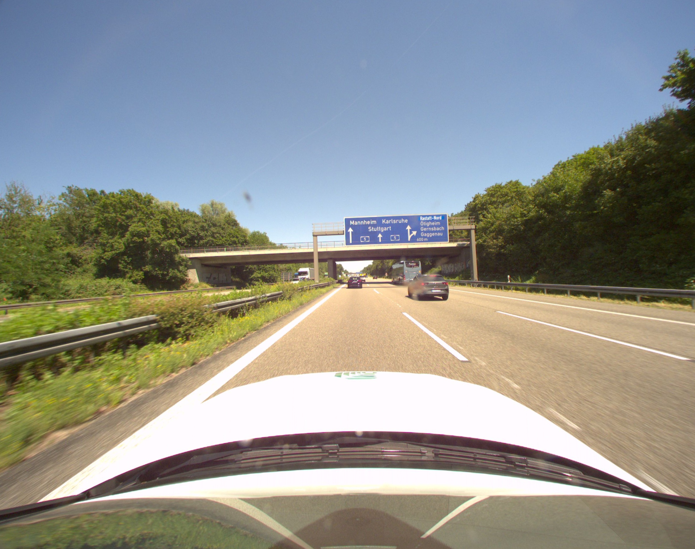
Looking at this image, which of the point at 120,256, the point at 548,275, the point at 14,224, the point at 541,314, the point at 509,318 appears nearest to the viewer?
the point at 509,318

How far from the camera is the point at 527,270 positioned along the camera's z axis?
88.7ft

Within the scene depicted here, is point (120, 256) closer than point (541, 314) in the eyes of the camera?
No

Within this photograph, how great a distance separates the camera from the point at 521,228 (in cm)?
2704

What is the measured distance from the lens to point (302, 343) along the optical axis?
5.94m

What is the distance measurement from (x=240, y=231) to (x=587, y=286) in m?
71.2

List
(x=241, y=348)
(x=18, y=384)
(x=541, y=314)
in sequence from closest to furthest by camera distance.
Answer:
1. (x=18, y=384)
2. (x=241, y=348)
3. (x=541, y=314)

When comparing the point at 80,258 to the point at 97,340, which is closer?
the point at 97,340

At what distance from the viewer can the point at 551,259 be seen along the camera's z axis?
23595 millimetres

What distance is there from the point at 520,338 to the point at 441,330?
1.82 m

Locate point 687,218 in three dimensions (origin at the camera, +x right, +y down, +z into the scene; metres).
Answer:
(17.25, -2.79, 13.40)

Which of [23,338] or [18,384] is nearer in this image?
[18,384]

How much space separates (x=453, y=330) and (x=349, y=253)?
138 ft

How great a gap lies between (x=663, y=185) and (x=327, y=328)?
20270 millimetres

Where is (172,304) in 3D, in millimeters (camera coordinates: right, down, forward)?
(-4232, 722, 6123)

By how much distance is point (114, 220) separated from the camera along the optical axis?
3997 cm

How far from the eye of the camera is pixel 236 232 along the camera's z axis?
64376 mm

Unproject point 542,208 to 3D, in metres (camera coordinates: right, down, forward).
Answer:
(17.67, -5.93, 24.20)

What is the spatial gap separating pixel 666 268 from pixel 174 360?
22.5 meters

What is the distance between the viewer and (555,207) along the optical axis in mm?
23020

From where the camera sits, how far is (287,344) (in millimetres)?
5934

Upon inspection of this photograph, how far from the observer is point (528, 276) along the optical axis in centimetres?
2523

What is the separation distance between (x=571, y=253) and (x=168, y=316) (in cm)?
2817
